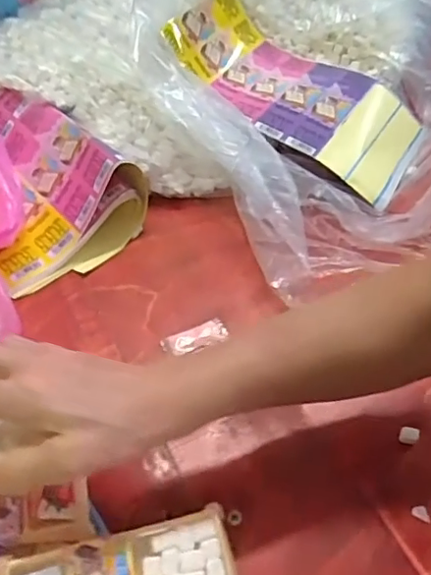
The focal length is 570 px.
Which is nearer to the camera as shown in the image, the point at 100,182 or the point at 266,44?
the point at 100,182

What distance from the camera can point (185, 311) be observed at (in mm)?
524

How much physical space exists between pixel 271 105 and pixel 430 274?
0.351 m

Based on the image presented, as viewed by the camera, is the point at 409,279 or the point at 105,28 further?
the point at 105,28

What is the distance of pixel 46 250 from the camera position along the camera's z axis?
1.855ft

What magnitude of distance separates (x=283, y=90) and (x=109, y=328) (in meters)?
0.347

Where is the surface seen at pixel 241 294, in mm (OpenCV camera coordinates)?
(24, 5, 539)

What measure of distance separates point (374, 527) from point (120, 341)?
247 millimetres

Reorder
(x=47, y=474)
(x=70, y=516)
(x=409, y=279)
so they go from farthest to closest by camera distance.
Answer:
(x=70, y=516), (x=409, y=279), (x=47, y=474)

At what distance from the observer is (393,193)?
0.597 m

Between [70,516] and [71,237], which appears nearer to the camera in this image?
[70,516]

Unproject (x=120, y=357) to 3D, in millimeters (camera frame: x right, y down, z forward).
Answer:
(-80, 58, 495)

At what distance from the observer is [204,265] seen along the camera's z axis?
561 mm

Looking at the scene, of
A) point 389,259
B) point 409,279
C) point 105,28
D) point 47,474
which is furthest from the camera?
point 105,28

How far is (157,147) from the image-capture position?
60.6 centimetres

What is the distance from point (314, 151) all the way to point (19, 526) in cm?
42.7

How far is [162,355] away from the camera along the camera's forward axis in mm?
494

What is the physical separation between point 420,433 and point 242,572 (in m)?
0.168

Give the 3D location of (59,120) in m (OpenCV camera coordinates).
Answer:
(-0.166, -0.179, 0.603)

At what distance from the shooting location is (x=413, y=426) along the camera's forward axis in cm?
45.4

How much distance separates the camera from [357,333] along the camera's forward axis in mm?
354

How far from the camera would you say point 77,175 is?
0.572 meters

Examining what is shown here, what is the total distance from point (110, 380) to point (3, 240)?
0.242 m
